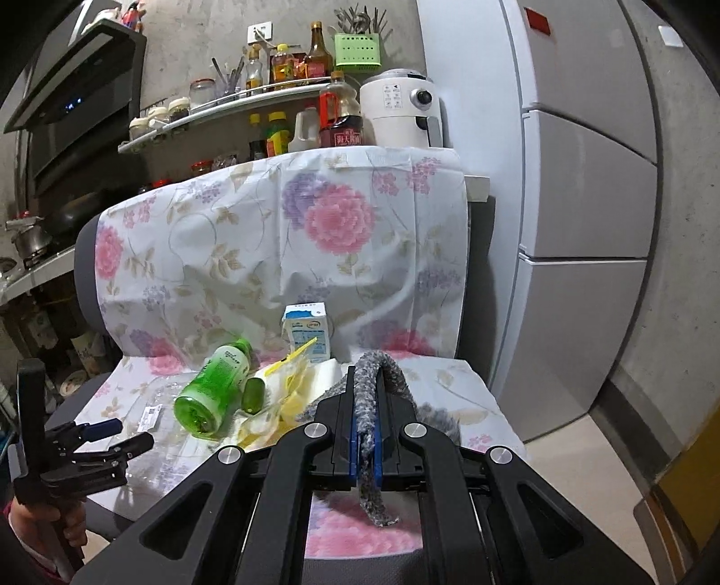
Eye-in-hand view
Operator: From the camera, how far is pixel (x=211, y=138)?
Robot: 0.705m
Operator: is pixel (x=505, y=195) nearer to camera compared to pixel (x=393, y=506)
Robot: No
Operator: What depth would a depth sensor at the camera report for pixel (x=339, y=185)?
Robot: 0.409m
Operator: Depth-wise, pixel (x=135, y=333) or pixel (x=586, y=338): which comes first?
Robot: Pixel (x=135, y=333)
Operator: Can you measure pixel (x=405, y=314) to pixel (x=505, y=195)?
Robot: 0.309m
Operator: So how far away from us is pixel (x=405, y=314) in this picture?
Robot: 0.463m
